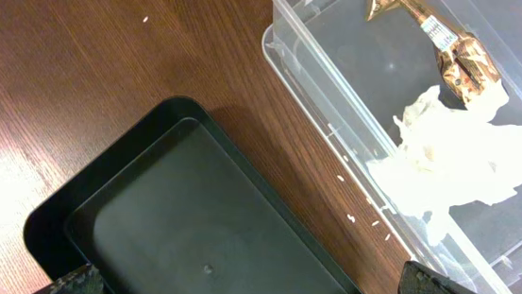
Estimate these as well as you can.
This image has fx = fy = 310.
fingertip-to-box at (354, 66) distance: 268 millimetres
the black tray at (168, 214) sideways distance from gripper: 82 millimetres left
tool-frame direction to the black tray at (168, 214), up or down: down
